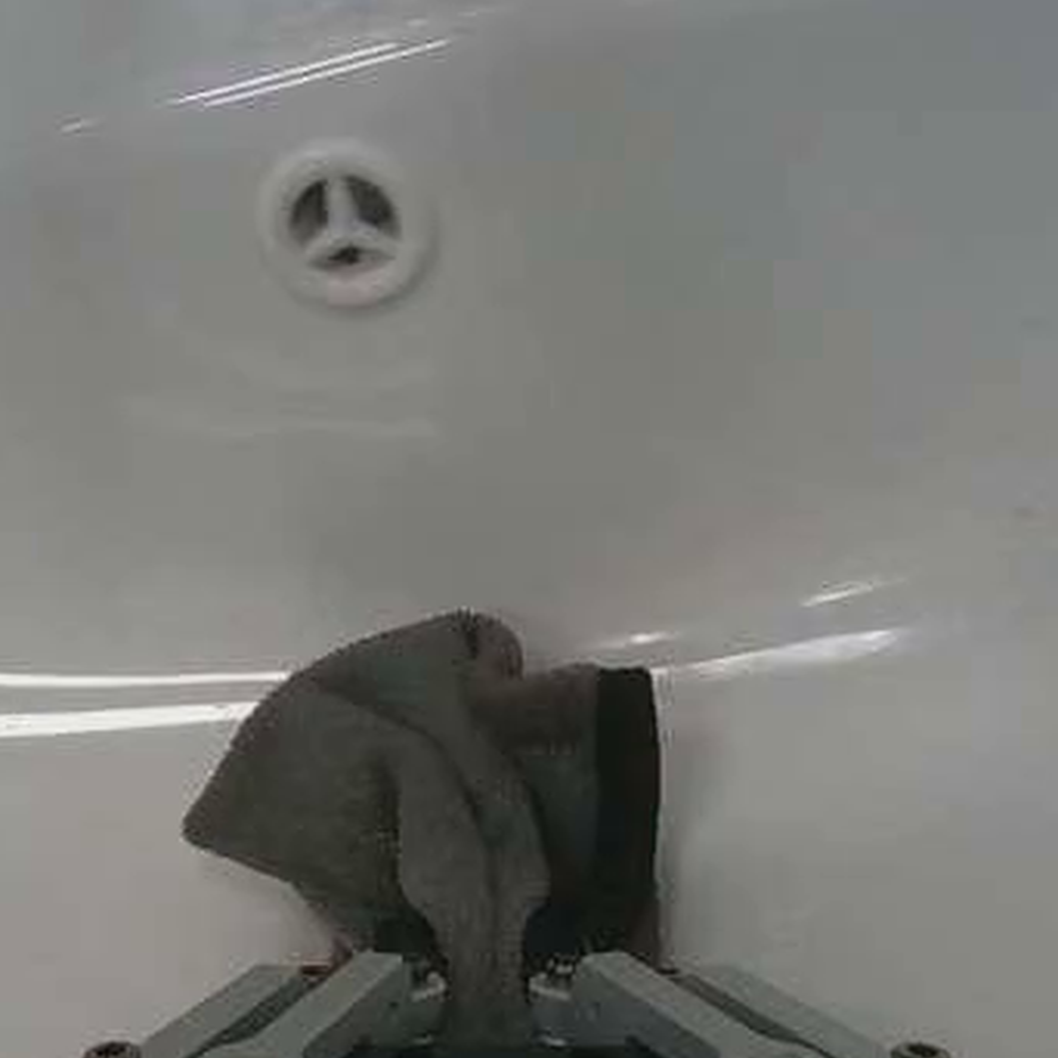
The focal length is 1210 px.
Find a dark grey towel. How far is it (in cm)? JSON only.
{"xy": [459, 808], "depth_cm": 18.7}
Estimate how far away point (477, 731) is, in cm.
19.6
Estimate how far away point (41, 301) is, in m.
0.208
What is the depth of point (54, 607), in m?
0.250
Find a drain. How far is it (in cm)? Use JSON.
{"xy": [348, 236], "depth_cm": 19.1}
